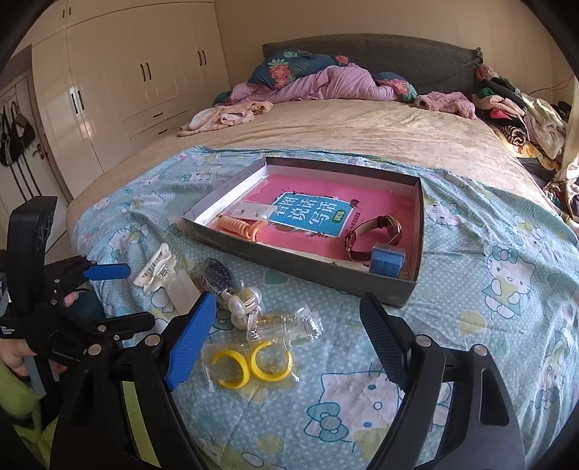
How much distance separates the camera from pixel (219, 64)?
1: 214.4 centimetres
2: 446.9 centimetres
1
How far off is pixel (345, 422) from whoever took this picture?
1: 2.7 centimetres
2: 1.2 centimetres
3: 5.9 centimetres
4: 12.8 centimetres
4
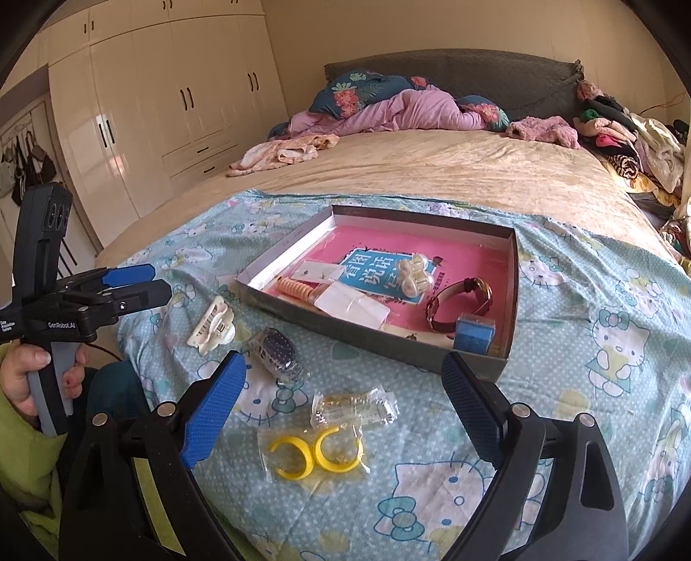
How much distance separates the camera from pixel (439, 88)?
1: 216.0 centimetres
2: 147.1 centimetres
2
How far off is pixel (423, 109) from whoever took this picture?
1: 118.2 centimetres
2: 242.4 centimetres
1
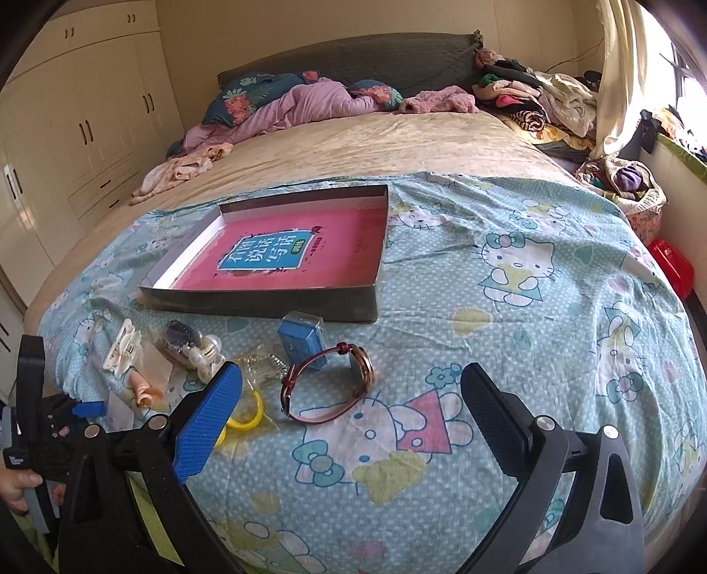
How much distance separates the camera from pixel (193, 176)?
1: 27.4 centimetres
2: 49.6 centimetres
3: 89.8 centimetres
3
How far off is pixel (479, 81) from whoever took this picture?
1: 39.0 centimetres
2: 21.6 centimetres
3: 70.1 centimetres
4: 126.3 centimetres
4
